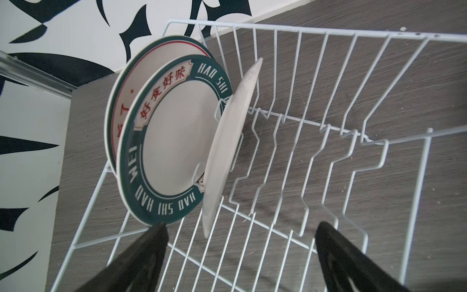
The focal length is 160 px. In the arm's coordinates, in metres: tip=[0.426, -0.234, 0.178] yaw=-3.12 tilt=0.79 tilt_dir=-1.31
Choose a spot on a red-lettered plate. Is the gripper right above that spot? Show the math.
Red-lettered plate: pixel (121, 101)
Going straight down, the gripper lands at: (263, 208)
Gap right in the image ≈ -0.093 m
Gap up in the image ≈ 0.087 m
Image right, in the arm's axes = (cos(yaw), sin(yaw)) = (cos(-3.12), sin(-3.12)) = (-1.000, -0.022)
Image up, in the arm's axes = (-sin(yaw), cos(yaw)) = (0.022, -1.000)
Move = gap right × image right + gap up × image up = -0.093 × (-1.000, -0.022) + 0.087 × (0.022, -1.000) = (0.095, -0.085) m
Goal = tip + move = (0.426, -0.234) + (0.095, -0.085) = (0.521, -0.319) m
Length of the move = √(0.095² + (-0.085)²) = 0.127 m
Lined up (within 0.02 m)? 0.127 ≥ 0.02, so no
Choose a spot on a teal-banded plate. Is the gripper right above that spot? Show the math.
Teal-banded plate: pixel (164, 141)
Going straight down, the gripper lands at: (263, 208)
Gap right in the image ≈ -0.085 m
Gap up in the image ≈ 0.068 m
Image right, in the arm's axes = (cos(yaw), sin(yaw)) = (cos(-3.12), sin(-3.12)) = (-1.000, -0.022)
Image up, in the arm's axes = (-sin(yaw), cos(yaw)) = (0.022, -1.000)
Move = gap right × image right + gap up × image up = -0.085 × (-1.000, -0.022) + 0.068 × (0.022, -1.000) = (0.086, -0.066) m
Goal = tip + move = (0.426, -0.234) + (0.086, -0.066) = (0.512, -0.300) m
Length of the move = √(0.086² + (-0.066)²) = 0.108 m
Lined up (within 0.02 m)? 0.108 ≥ 0.02, so no
